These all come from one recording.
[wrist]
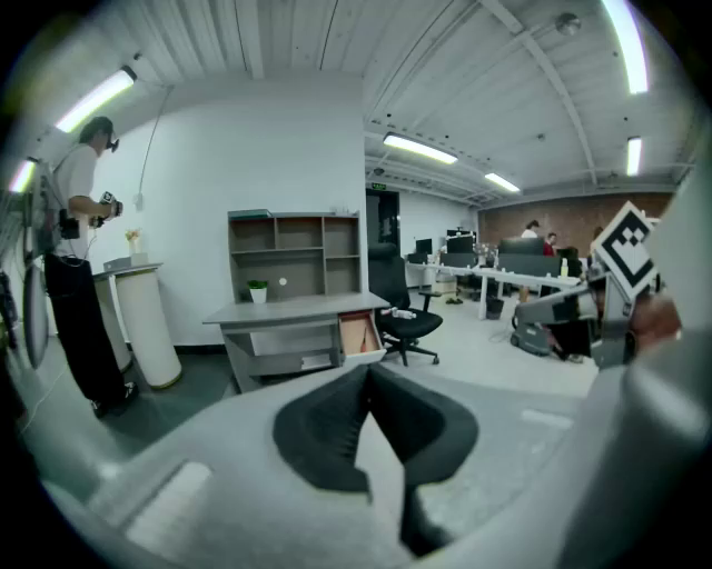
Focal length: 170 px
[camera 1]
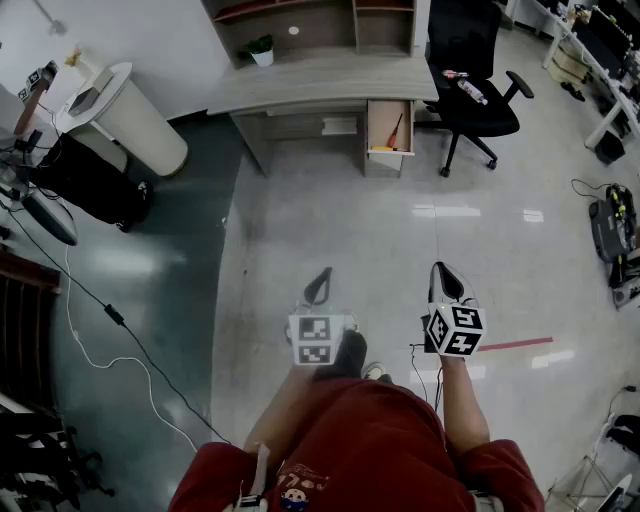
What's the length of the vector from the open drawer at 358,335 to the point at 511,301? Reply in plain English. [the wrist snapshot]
12.8 feet or so.
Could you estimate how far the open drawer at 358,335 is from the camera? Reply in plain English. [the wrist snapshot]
Somewhere near 3.2 feet.
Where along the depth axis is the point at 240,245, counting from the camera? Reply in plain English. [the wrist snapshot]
3.6 feet or so.
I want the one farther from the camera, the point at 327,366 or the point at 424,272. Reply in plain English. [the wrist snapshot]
Probably the point at 424,272.
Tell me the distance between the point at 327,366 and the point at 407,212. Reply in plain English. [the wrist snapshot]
13.7 feet or so.
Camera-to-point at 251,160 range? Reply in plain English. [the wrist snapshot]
Close to 3.3 feet.
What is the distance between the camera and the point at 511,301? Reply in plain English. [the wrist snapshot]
Approximately 9.7 feet.
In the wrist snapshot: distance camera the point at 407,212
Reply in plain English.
About 13.6 feet.
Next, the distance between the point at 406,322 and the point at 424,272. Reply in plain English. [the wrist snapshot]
Somewhere around 11.4 feet.
